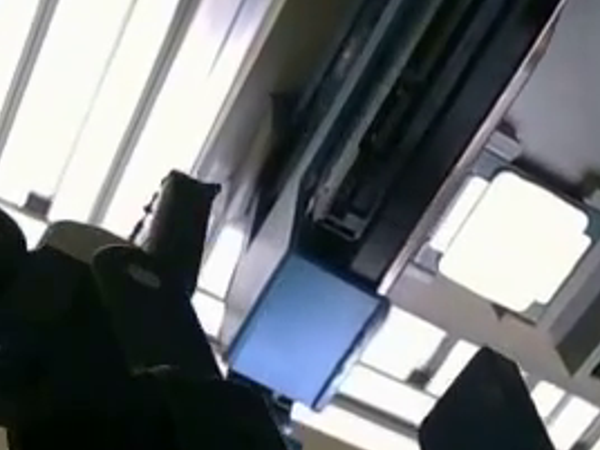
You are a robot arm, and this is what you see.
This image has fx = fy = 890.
What is the true 3D distance from the point at <184, 79> to the point at <502, 144> in inches?
=> ~4.1 inches
Camera-to-point at <545, 227> range in inches?
=> ~11.7 inches
What depth does the camera see the point at <213, 410> at in inches?
=> ~3.5 inches
Is the point at <484, 81> nearer to the camera than the point at <502, 144>, or the other way round?
=> the point at <484, 81>
How far are the point at <464, 397> and the point at <213, 410> from each other in inches?
=> ~2.7 inches
